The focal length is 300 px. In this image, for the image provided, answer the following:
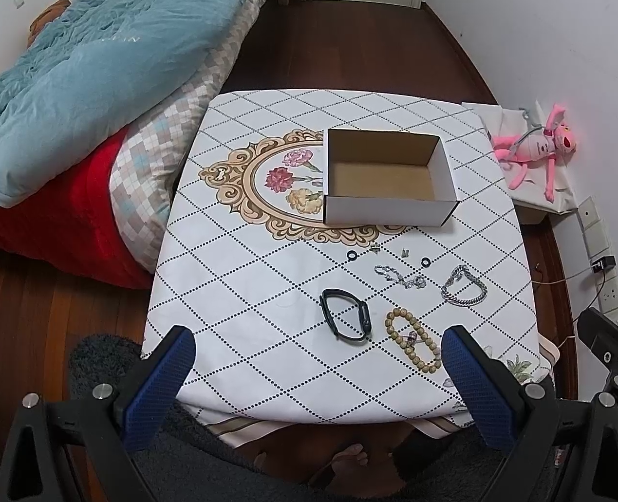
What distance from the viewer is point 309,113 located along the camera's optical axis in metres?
0.505

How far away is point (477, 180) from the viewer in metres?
0.442

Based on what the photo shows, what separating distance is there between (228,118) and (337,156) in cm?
22.7

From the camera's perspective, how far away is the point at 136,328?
2.544ft

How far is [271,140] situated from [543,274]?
979 mm

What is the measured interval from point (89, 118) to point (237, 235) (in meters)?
0.334

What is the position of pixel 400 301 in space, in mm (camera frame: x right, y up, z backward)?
(116, -65, -368)

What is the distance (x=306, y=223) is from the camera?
41.5cm

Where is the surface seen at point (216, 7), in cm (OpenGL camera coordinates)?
(-23.7, 60.6, -53.7)

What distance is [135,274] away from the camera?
21.64 inches

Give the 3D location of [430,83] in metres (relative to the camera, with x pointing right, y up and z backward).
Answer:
(0.595, 0.816, -1.213)

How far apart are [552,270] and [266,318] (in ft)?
3.221

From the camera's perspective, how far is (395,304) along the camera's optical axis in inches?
14.46

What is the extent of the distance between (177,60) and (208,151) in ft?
0.730

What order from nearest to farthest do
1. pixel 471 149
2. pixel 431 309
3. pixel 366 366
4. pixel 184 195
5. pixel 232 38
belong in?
1. pixel 366 366
2. pixel 431 309
3. pixel 184 195
4. pixel 471 149
5. pixel 232 38

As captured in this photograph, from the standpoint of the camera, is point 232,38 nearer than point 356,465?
No

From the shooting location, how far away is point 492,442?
6.4 cm

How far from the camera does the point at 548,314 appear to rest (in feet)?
2.470

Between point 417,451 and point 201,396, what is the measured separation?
0.394 metres

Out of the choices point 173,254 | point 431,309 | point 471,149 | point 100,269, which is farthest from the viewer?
point 100,269

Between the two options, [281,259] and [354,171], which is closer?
[281,259]

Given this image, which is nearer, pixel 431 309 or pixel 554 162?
pixel 431 309

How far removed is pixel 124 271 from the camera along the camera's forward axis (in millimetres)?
541
